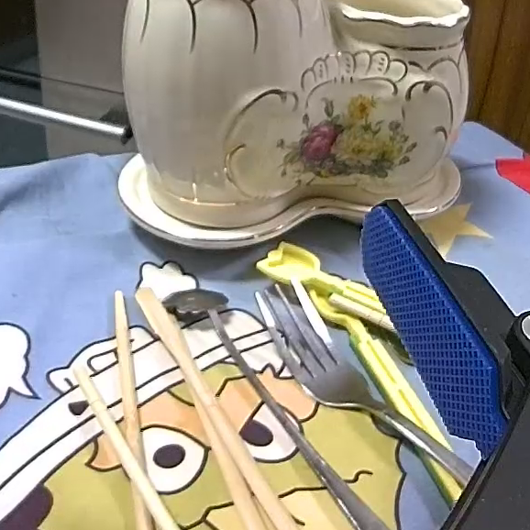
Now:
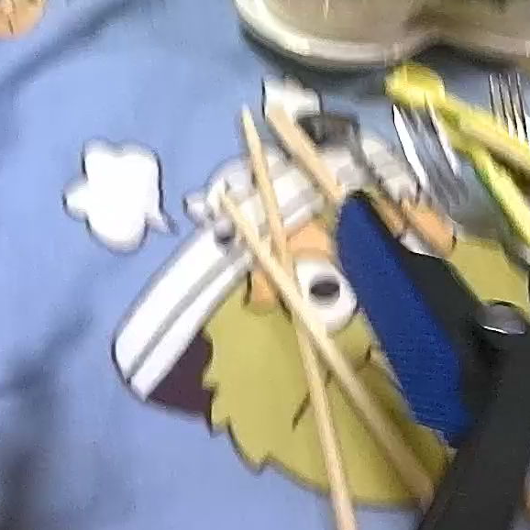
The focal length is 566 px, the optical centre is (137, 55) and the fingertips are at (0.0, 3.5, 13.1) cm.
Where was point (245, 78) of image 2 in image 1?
[126, 261]
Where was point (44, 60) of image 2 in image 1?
out of view
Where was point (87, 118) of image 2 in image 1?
out of view
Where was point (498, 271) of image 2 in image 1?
[361, 439]
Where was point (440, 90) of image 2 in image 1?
[315, 264]
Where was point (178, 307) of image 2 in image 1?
[25, 463]
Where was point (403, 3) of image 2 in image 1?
[272, 184]
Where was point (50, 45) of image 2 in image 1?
out of view
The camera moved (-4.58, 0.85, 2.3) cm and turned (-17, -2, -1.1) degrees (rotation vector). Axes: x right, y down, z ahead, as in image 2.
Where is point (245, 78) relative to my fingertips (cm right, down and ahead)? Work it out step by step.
Match in image 1: (126, 261)
Lens distortion: small
Without the rotation = (126, 261) rotated by (17, 2, 1.1) degrees = (144, 85)
Shift in x = 144 - 245 = -101 px
Pixels from centre = 144 - 137 = 7 px
Depth = (focal length * move right - pixels from centre * move ahead) / shift = (566 * (-4.58) - 7 * 2.3) / (-101) = (-2592.28 - 16.1) / (-101) = -2608.38 / (-101) = 25.8 cm
Right of the camera = (x - centre x) * depth / focal length = (245 - 137) * 25.8 / 566 = 4.9 cm
Down from the camera = (y - centre y) * depth / focal length = (78 - 55) * 25.8 / 566 = 1.0 cm
From the fingertips = (right, down, depth) - fingertips = (4.9, 1.0, 25.8) - (0.0, 3.5, 13.1) = (4.9, -2.5, 12.7) cm
Would the fingertips close on that exact spot? no
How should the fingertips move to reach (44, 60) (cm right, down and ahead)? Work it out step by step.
Match in image 1: out of view, so can't triangulate
Estimated depth ~ 24.9 cm
Right of the camera = (x - centre x) * depth / focal length = (44 - 137) * 24.9 / 566 = -4.1 cm
Down from the camera = (y - centre y) * depth / focal length = (60 - 55) * 24.9 / 566 = 0.2 cm
From the fingertips = (right, down, depth) - fingertips = (-4.1, 0.2, 24.9) - (0.0, 3.5, 13.1) = (-4.1, -3.3, 11.8) cm
Would the fingertips close on that exact spot? no
